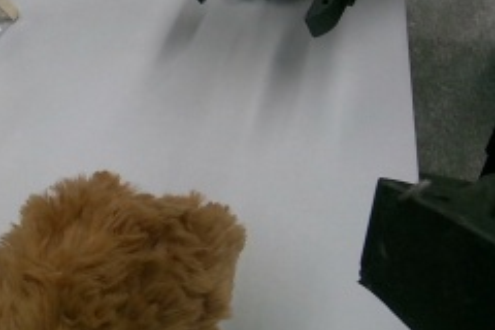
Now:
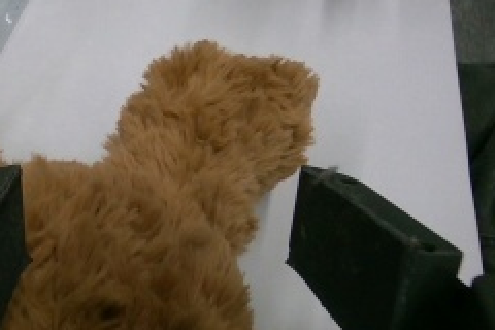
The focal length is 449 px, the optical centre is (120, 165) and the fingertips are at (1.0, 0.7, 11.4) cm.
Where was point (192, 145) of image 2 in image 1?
[52, 328]
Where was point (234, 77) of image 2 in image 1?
[125, 231]
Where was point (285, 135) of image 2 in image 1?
[193, 305]
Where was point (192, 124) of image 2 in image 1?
[55, 298]
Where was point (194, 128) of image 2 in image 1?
[58, 304]
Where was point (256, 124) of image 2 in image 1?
[151, 294]
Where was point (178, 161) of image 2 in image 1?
out of view
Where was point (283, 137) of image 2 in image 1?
[190, 308]
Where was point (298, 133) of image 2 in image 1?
[211, 302]
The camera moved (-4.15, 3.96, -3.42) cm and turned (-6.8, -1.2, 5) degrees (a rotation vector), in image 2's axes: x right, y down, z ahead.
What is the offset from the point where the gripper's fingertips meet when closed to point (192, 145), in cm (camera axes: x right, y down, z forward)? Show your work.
Same point in image 1: (52, 328)
Lens distortion: small
Corrected for the turn = (52, 328) rotated by (6.8, 1.2, -5) degrees = (75, 274)
Disparity in y = 274 - 145 = 129 px
Pixels from centre = 274 - 165 = 109 px
Depth = (focal length · move down - pixels from centre · move ahead) / disparity = (449 · 3.96 - 109 · (-3.42)) / 129 = (1778.04 - (-372.78)) / 129 = 2150.82 / 129 = 16.7 cm
Right of the camera = (x - centre x) · depth / focal length = (192 - 120) · 16.7 / 449 = 2.7 cm
Down from the camera = (y - centre y) · depth / focal length = (145 - 165) · 16.7 / 449 = -0.7 cm
Offset = (right, down, depth) - fingertips = (2.7, -0.7, 16.7) - (1.0, 0.7, 11.4) = (1.7, -1.4, 5.3) cm
Between the fingers? no
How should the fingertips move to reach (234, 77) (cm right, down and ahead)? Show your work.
Same point in image 1: (125, 231)
Lens distortion: small
Corrected for the turn = (125, 231) rotated by (6.8, 1.2, -5) degrees = (138, 176)
Disparity in y = 176 - 77 = 99 px
Pixels from centre = 176 - 165 = 11 px
Depth = (focal length · move down - pixels from centre · move ahead) / disparity = (449 · 3.96 - 11 · (-3.42)) / 99 = (1778.04 - (-37.62)) / 99 = 1815.66 / 99 = 18.3 cm
Right of the camera = (x - centre x) · depth / focal length = (234 - 120) · 18.3 / 449 = 4.6 cm
Down from the camera = (y - centre y) · depth / focal length = (77 - 165) · 18.3 / 449 = -3.6 cm
Offset = (right, down, depth) - fingertips = (4.6, -3.6, 18.3) - (1.0, 0.7, 11.4) = (3.6, -4.3, 6.9) cm
Between the fingers? no
